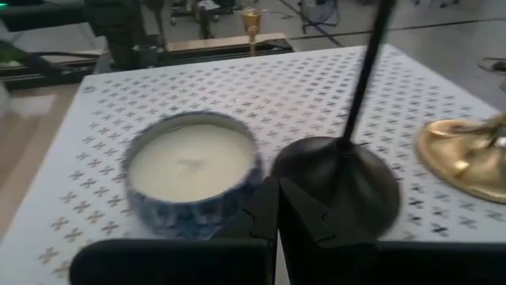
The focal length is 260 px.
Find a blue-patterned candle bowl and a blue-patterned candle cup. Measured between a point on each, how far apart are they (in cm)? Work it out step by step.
Blue-patterned candle bowl: at (188, 220), depth ≈ 9.6 cm
Blue-patterned candle cup: at (192, 155), depth ≈ 11.5 cm
Difference across the image ≈ 2.4 cm
Depth difference = 11.5 - 9.6 = 1.9 cm
Distance = √(difference across the image² + depth difference²) = √(2.4² + 1.9²) = 3.1 cm
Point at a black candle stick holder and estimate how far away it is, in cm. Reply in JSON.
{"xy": [340, 172], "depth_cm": 11.9}
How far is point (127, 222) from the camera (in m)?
0.124
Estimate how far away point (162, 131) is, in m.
0.124
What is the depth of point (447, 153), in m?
0.145
